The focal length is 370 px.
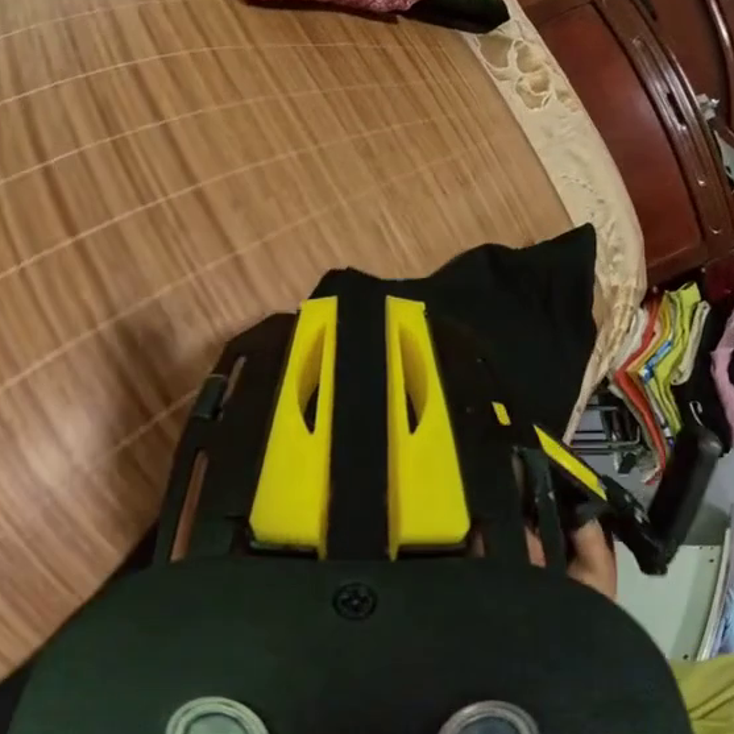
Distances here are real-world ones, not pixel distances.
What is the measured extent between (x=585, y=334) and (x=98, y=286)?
0.645 metres

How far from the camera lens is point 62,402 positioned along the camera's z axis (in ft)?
0.650

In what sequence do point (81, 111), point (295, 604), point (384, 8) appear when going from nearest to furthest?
point (295, 604) → point (81, 111) → point (384, 8)

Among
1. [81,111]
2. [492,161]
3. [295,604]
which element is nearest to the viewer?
[295,604]

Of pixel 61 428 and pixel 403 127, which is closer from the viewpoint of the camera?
pixel 61 428

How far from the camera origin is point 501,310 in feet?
1.465

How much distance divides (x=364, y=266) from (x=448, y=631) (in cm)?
34.5

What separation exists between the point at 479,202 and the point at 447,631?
574 millimetres

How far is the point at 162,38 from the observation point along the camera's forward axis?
0.231 m

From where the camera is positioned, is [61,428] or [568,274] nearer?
[61,428]

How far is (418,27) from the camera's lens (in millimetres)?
506

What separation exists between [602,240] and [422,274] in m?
0.645

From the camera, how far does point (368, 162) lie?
38.4 centimetres

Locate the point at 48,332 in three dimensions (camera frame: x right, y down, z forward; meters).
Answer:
(-0.212, -0.015, 0.193)

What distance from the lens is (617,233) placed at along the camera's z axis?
0.776 meters

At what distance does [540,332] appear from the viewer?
0.498 m

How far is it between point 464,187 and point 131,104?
0.448m

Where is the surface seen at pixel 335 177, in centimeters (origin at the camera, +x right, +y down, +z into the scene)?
(-3.2, -19.5, 35.2)

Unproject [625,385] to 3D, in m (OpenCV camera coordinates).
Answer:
(0.693, 0.071, 0.874)

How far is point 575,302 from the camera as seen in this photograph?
51.1 centimetres

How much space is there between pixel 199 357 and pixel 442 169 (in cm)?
41.6

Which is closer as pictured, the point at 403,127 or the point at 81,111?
the point at 81,111

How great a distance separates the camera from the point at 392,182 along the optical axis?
405 mm
